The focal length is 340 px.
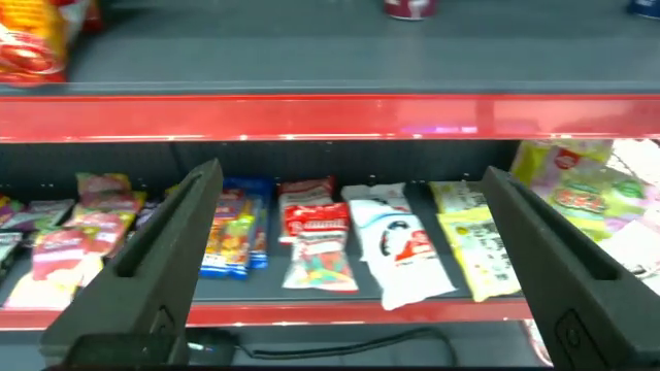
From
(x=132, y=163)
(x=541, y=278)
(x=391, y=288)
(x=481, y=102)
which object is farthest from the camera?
(x=132, y=163)

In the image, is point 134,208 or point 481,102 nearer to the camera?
point 481,102

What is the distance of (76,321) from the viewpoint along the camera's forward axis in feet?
0.222

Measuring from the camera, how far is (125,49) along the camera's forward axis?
0.364 metres

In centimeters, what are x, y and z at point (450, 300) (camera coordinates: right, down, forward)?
(20.6, 18.6, 58.3)

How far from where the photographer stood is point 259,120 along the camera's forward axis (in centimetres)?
30.0

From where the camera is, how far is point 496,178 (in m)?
0.117

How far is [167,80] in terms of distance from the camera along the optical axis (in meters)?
0.306

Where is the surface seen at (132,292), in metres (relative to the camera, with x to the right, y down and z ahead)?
(-0.043, 0.022, 0.075)

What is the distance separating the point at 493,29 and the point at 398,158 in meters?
0.342

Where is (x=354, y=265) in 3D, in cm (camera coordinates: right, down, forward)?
(4.5, 13.5, 62.6)

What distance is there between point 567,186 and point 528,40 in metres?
0.325

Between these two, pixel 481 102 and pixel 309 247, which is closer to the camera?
pixel 481 102

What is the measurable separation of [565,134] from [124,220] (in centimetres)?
74.1

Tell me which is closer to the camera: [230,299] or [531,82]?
[531,82]

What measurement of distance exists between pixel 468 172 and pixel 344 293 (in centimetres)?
39.5

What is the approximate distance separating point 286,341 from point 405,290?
47.7 cm

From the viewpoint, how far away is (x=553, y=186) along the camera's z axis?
0.606 metres

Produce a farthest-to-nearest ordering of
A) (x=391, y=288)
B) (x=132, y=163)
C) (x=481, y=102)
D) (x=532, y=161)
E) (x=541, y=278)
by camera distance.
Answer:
(x=132, y=163)
(x=532, y=161)
(x=391, y=288)
(x=481, y=102)
(x=541, y=278)

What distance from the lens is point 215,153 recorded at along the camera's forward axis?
2.312ft

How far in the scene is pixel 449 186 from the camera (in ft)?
2.476

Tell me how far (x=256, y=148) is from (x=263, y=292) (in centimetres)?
28.5

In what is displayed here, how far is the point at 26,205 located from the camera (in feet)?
2.417
